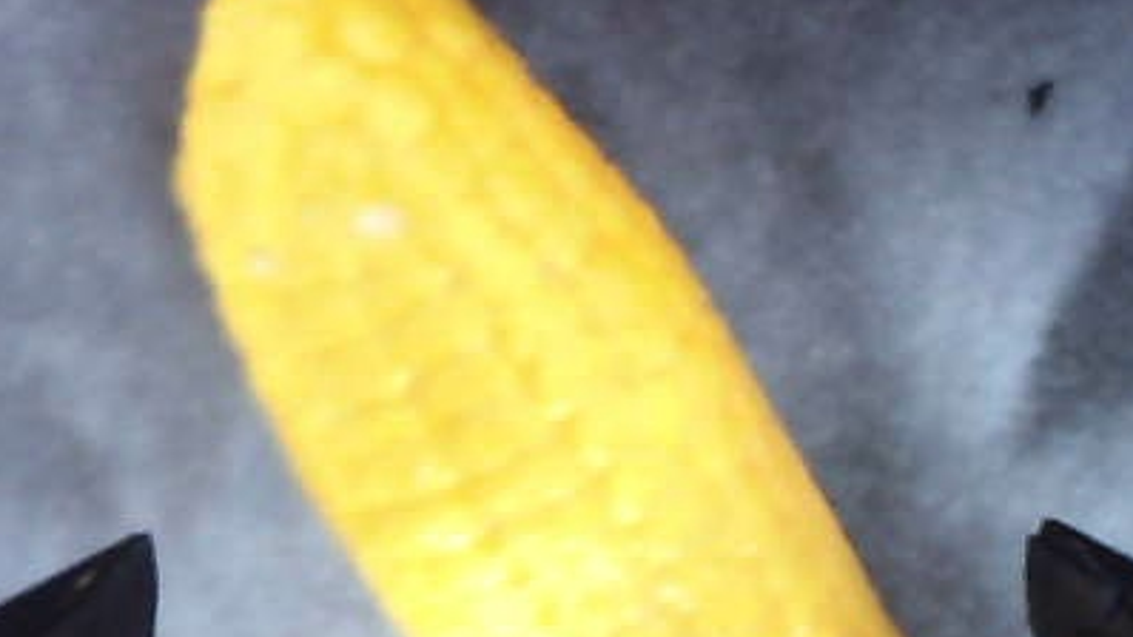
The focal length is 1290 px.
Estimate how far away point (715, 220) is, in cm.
13.6
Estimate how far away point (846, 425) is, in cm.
14.6
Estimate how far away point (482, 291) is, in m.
0.10
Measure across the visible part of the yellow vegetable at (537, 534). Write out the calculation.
Actual size ~ 3.8 cm
Edges: (396, 619), (765, 399)
Size in the image = sqrt((765 - 396)**2 + (619 - 399)**2) = 430 px
